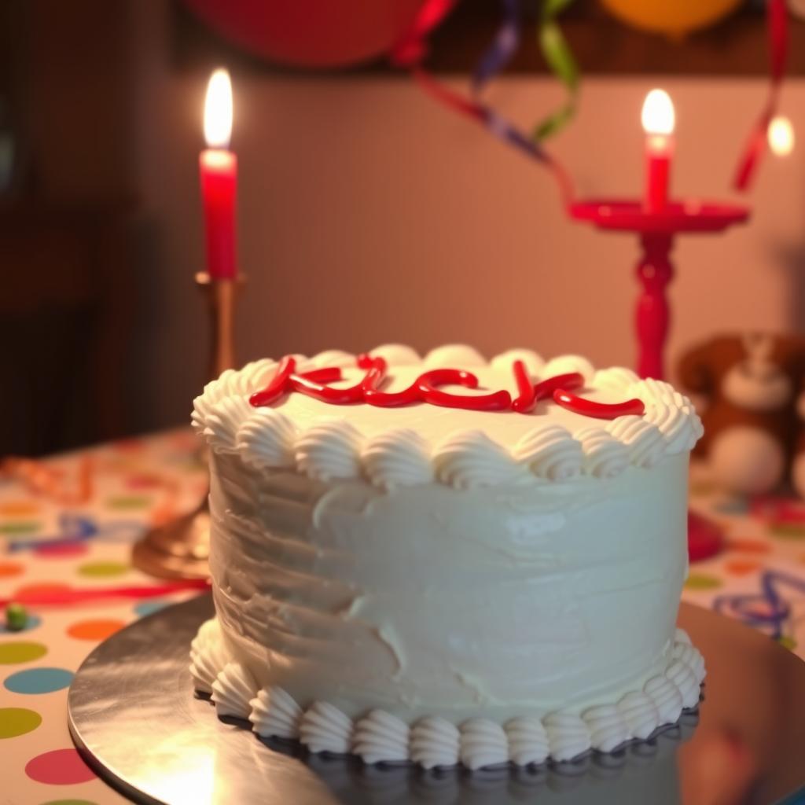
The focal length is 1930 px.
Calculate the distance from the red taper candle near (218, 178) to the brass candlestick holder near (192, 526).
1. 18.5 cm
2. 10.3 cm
1

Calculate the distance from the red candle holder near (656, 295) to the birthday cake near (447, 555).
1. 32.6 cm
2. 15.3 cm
1

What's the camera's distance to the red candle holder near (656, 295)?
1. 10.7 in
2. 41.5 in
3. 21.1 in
2

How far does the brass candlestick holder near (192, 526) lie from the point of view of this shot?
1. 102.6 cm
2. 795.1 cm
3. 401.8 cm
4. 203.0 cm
1

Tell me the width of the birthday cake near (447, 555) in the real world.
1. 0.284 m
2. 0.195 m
2

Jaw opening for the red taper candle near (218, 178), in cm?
1.7 cm

